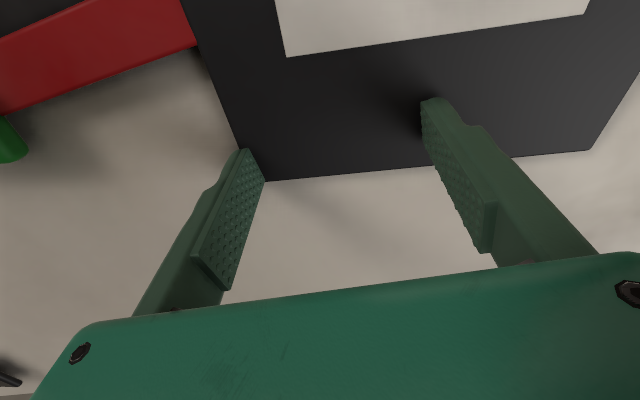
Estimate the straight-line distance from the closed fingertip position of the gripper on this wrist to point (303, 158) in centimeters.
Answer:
1.8

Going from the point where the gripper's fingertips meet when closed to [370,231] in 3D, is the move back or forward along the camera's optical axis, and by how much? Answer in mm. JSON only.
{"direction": "forward", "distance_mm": 45}

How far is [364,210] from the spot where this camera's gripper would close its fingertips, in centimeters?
5.4

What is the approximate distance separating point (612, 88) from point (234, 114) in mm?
166

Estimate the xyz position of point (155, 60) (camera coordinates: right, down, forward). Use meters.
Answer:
(-0.074, -0.063, 0.126)

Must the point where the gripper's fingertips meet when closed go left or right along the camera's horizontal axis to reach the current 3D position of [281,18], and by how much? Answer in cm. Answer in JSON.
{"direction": "left", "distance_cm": 2.1}

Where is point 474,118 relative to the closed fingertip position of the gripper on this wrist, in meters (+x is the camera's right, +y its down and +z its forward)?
(0.065, -0.008, -0.013)

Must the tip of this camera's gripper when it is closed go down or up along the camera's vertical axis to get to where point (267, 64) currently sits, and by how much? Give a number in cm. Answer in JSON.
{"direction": "up", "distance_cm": 2.6}

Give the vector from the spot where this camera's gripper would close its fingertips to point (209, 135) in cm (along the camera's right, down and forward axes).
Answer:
(-6.6, -0.4, 0.5)

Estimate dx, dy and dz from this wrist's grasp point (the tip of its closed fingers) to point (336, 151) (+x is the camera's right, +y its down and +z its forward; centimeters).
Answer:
(0.1, 0.5, 0.1)

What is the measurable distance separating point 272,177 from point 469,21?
112mm

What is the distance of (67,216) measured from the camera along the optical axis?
188mm

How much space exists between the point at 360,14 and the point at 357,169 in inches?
2.84

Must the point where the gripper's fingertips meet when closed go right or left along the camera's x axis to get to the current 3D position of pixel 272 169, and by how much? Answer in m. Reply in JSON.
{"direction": "left", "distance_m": 0.033}

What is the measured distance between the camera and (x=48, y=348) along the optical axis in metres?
0.319

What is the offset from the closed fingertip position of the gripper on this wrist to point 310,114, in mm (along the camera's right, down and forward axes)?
(-12, -10, -13)

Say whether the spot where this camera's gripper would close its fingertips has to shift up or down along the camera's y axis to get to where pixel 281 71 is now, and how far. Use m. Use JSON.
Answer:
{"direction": "up", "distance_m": 0.024}

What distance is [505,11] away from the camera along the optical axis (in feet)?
0.328

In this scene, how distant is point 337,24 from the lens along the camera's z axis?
104mm

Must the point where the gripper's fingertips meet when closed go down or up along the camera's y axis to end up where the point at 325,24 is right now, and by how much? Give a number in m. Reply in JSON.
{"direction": "up", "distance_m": 0.036}
